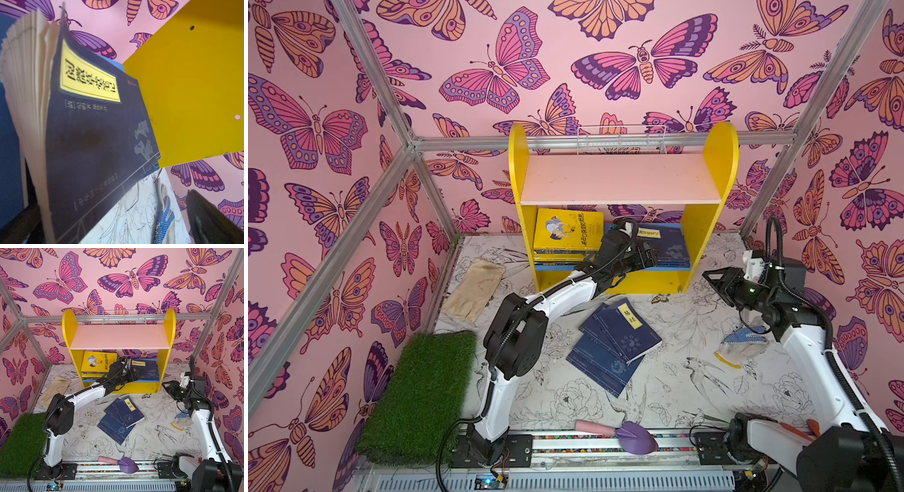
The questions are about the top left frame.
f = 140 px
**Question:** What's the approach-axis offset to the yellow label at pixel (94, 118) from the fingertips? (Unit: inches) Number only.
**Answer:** 2.0

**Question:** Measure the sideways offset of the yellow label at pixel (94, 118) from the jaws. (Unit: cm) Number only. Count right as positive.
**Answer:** -2.3

